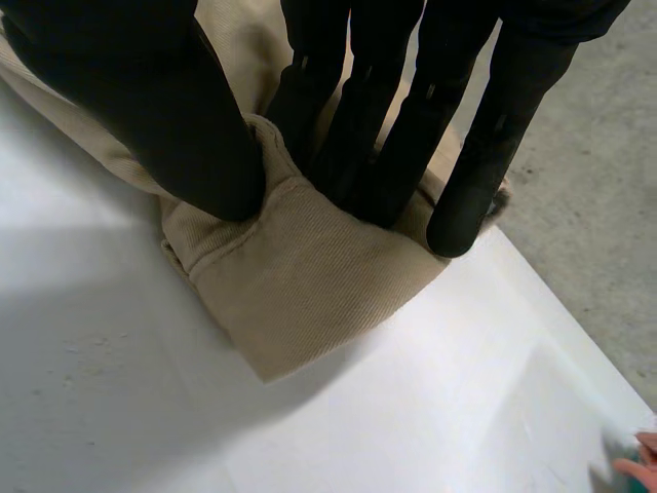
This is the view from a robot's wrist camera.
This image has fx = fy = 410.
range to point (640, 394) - 0.495 meters
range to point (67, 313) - 0.101 meters
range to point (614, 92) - 0.483 meters
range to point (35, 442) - 0.083 meters
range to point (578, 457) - 0.248 meters
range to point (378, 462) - 0.141 meters
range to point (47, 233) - 0.111 meters
